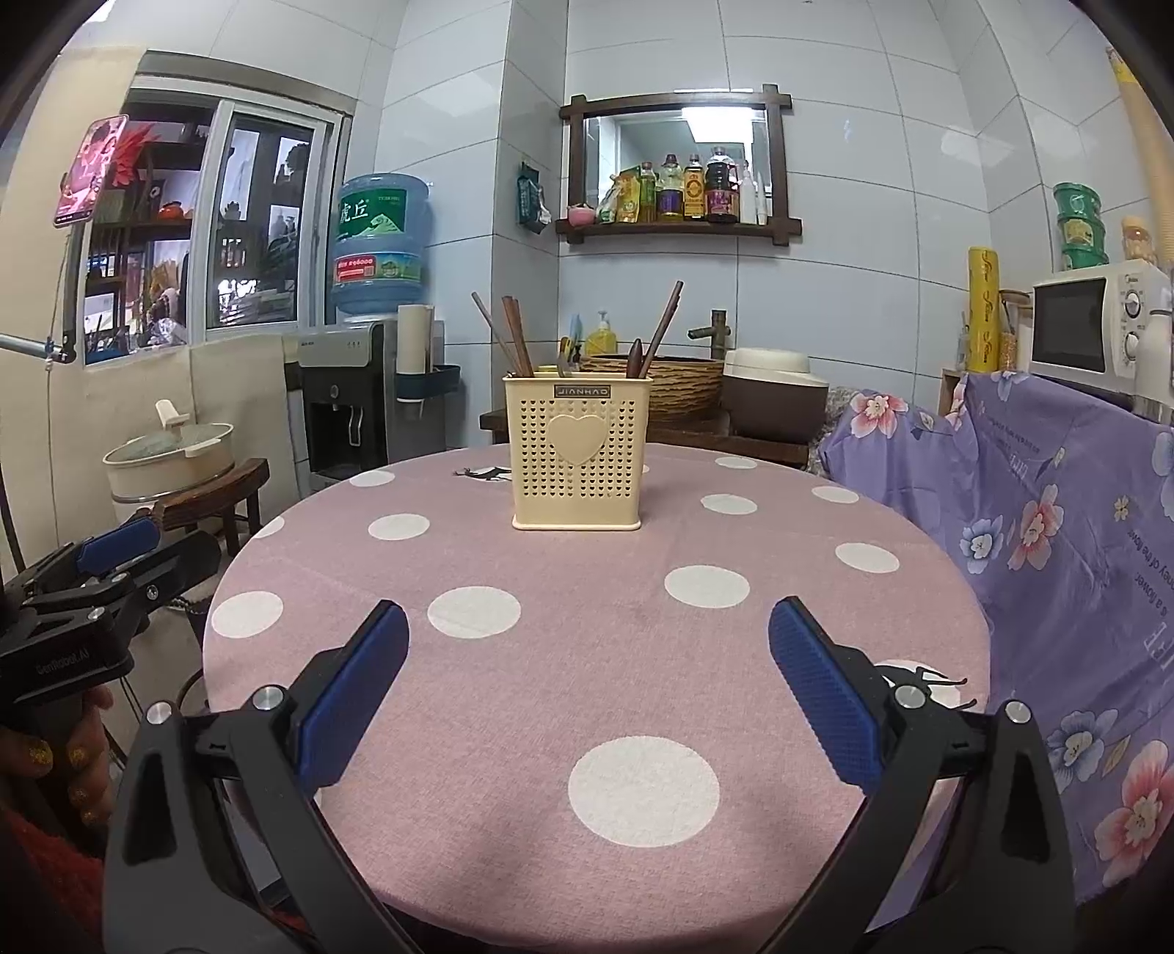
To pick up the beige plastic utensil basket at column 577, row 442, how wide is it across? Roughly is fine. approx. 13 centimetres
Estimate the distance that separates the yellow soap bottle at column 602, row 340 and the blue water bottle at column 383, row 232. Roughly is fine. approx. 73 centimetres
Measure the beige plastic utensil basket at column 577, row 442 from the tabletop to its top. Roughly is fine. approx. 15 centimetres
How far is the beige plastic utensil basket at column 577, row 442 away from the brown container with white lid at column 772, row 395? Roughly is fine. approx. 56 centimetres
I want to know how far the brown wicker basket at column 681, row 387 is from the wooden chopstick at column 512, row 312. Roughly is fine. approx. 62 centimetres
